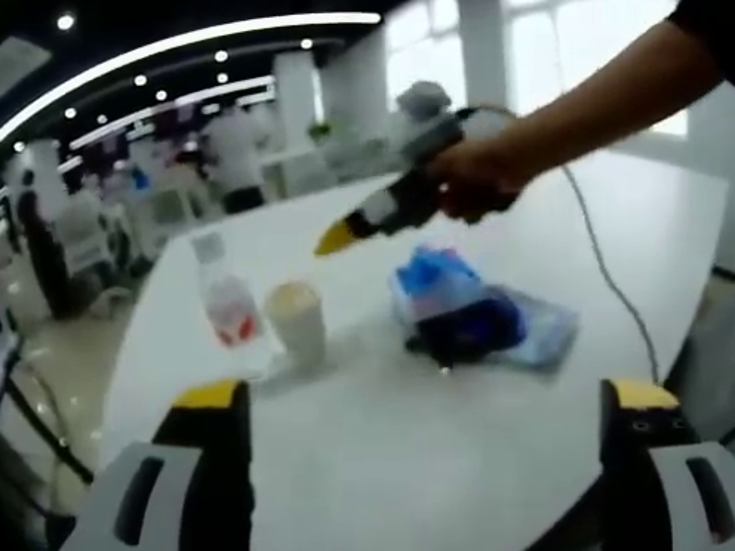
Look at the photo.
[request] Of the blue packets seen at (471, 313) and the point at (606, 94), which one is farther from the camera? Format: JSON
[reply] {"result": "blue packets seen at (471, 313)"}
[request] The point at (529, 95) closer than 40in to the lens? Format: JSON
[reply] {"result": false}
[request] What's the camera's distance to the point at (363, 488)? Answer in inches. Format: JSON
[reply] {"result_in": 8.4}
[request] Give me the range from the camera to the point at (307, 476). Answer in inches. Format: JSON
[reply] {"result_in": 9.0}
